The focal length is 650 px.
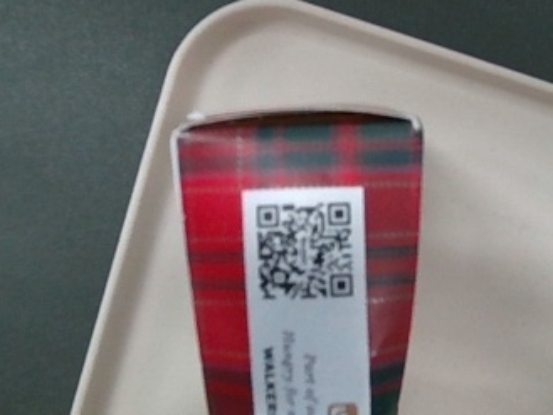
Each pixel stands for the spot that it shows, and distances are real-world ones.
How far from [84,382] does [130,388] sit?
0.015 metres

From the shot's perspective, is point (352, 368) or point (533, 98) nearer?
point (352, 368)

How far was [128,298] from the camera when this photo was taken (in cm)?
23.1

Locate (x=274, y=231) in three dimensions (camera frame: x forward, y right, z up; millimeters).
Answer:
(113, 0, -4)

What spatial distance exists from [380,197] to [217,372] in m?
0.045

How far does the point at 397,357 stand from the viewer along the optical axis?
0.118 m

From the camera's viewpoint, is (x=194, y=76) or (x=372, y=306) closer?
(x=372, y=306)

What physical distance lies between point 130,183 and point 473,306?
0.128 meters

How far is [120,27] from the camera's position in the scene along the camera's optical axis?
23.0 centimetres

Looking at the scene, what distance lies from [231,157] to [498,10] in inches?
6.17

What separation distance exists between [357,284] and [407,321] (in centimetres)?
1.3

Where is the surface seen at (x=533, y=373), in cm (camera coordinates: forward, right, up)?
(22.9, 9.4, -6.1)

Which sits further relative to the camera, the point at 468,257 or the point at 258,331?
the point at 468,257

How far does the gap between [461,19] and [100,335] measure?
167 mm

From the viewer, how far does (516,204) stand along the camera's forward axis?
8.97 inches

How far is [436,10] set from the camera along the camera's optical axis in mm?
227

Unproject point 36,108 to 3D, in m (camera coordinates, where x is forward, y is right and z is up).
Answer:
(0.231, -0.080, 0.034)

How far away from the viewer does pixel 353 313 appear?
113 mm

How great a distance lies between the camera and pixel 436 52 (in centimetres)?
22.3

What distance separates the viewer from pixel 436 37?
227 millimetres

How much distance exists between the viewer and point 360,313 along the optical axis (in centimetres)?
11.3
